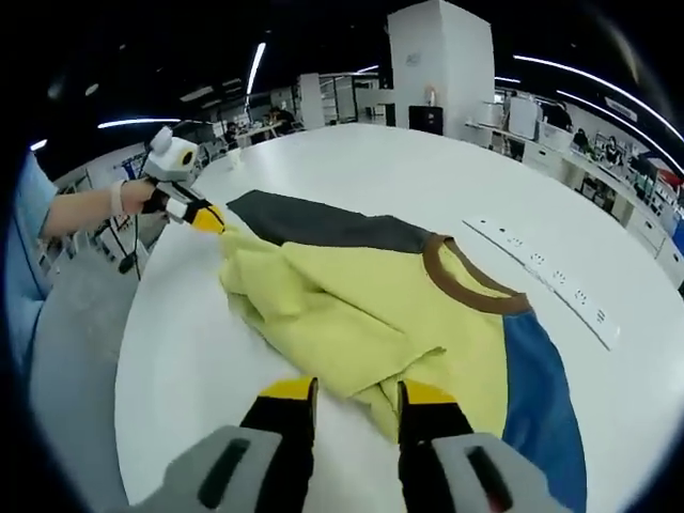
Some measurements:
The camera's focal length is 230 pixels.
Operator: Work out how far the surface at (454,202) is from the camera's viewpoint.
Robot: Estimated at 35.6 cm.
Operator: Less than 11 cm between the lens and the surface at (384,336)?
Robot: no
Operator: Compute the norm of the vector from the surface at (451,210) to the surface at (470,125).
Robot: That's roughly 245.2 cm.
